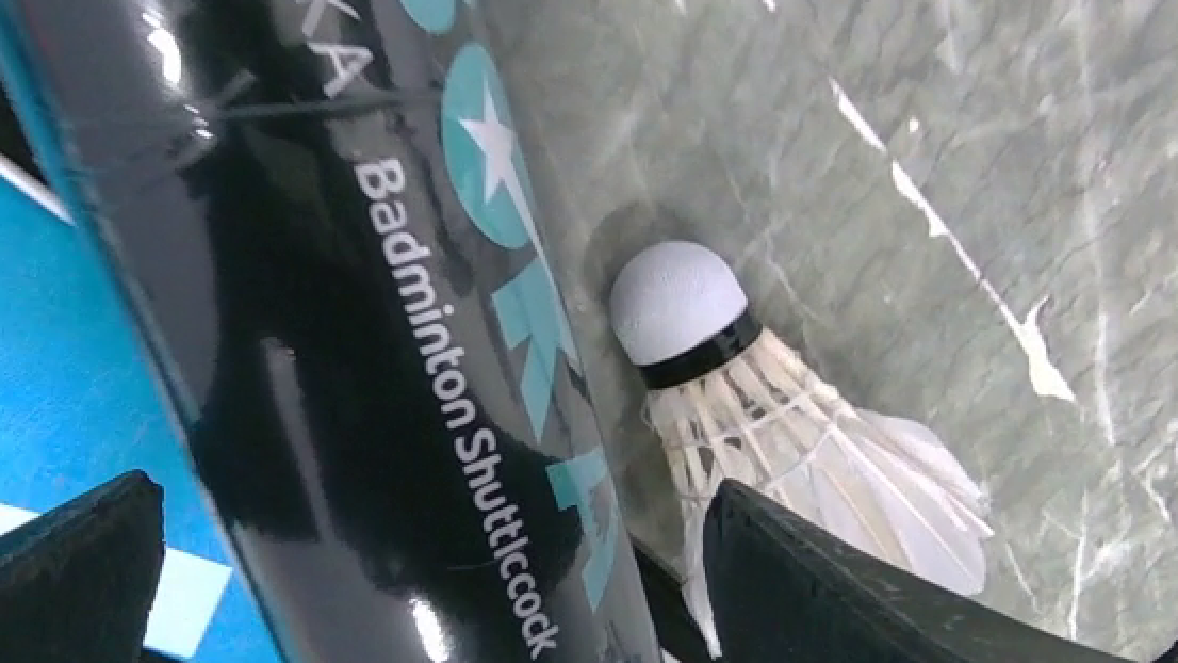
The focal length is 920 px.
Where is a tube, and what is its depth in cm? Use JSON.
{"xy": [224, 11], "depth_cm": 10.2}
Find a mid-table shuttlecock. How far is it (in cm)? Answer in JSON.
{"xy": [753, 421], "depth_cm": 17.9}
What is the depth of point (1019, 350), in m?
0.224
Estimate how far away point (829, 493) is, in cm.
17.7
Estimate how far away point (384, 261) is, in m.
0.117
